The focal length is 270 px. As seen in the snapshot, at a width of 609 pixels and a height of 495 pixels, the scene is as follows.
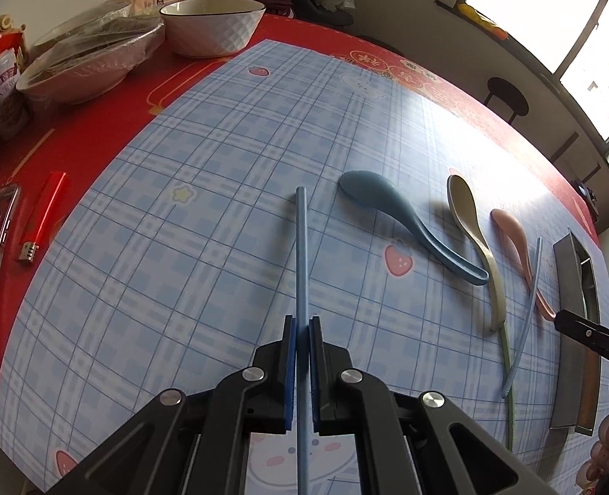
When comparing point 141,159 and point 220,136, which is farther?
point 220,136

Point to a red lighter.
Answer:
(45, 217)

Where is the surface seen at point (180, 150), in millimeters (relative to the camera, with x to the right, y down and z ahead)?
(-100, -79, 190)

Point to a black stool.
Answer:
[506, 97]

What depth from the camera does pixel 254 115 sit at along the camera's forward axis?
0.229 m

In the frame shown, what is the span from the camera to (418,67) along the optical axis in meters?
0.451

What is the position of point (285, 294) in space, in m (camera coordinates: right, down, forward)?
(-0.011, 0.028, 0.157)

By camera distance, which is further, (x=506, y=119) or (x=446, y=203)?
(x=506, y=119)

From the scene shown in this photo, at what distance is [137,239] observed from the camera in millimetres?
149

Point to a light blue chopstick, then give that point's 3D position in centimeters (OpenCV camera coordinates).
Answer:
(301, 262), at (-0.2, 0.8, 14.6)

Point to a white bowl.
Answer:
[212, 21]

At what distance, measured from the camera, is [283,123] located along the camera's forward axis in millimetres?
231

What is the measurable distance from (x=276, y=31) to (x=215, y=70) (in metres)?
0.219

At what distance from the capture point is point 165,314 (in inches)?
5.26

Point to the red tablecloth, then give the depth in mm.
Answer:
(98, 134), 182 mm

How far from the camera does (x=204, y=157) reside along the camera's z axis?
0.629 ft

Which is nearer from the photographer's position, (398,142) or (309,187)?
(309,187)

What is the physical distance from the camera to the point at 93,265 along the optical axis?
0.437 feet

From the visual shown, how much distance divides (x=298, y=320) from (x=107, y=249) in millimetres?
132

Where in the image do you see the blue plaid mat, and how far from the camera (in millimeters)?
(199,208), 170 millimeters

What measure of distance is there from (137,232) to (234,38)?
0.924ft

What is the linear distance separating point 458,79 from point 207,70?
4.045ft

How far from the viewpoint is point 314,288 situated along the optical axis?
6.41 inches
